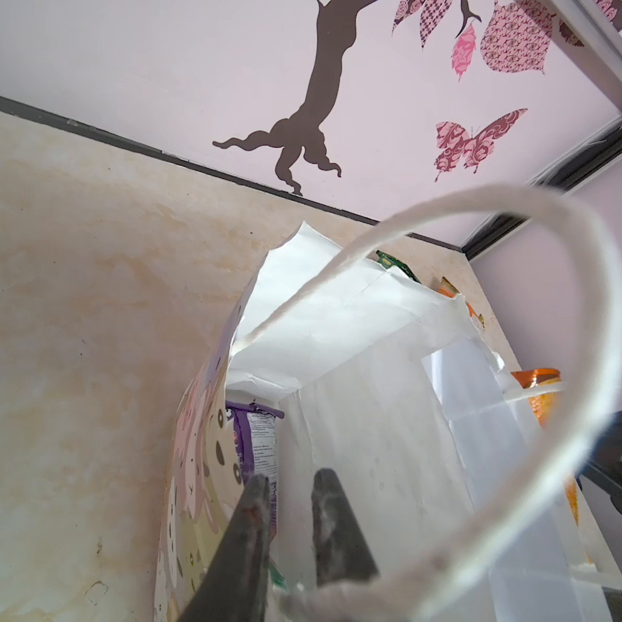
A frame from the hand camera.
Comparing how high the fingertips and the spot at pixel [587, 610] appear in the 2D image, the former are higher.
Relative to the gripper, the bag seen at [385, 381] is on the right.
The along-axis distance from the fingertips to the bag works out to 143 millimetres.
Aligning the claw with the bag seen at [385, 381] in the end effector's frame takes 74 millimetres right and 78 millimetres down.
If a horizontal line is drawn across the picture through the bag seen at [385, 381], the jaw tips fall below it.
